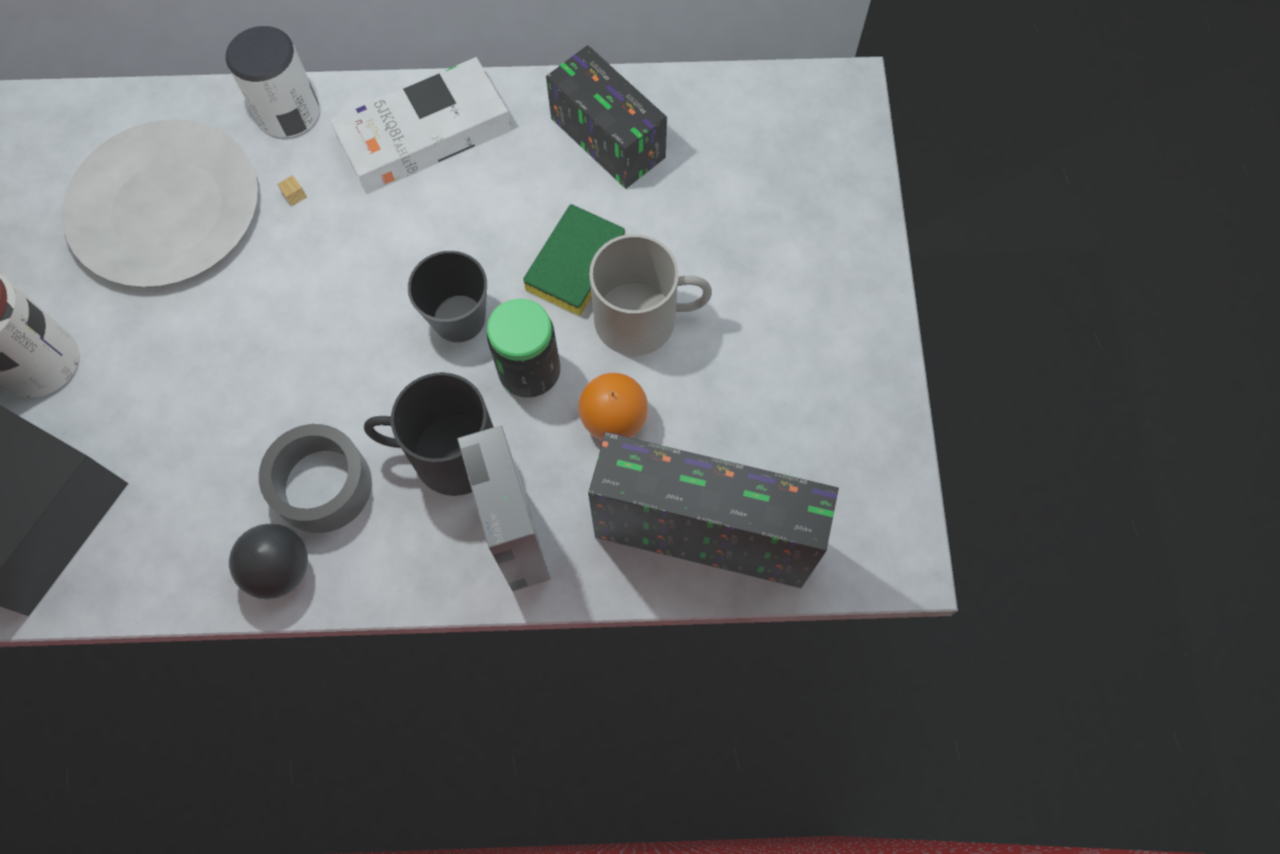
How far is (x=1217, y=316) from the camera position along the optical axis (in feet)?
7.125

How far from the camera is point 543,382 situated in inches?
43.98

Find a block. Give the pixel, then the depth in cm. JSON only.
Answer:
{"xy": [292, 190], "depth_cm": 121.2}

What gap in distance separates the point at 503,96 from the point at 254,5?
14.56 inches

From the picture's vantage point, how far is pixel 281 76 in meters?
1.168

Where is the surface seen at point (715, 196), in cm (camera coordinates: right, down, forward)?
(8.6, -26.3, 123.4)

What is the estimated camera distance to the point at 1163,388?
2118 millimetres

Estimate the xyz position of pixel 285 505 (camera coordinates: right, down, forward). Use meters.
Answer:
(-0.347, 0.077, 1.057)

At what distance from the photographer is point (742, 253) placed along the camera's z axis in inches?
47.57

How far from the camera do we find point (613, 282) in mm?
1175

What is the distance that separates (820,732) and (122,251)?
4.407 ft

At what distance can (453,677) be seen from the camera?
1924 millimetres

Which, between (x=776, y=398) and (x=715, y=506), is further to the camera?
(x=776, y=398)

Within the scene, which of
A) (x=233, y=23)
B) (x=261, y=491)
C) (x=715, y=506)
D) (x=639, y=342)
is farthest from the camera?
(x=233, y=23)

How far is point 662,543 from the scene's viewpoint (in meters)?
1.047

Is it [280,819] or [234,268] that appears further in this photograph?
[280,819]

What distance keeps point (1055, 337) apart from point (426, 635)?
53.19 inches

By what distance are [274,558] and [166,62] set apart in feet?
2.699
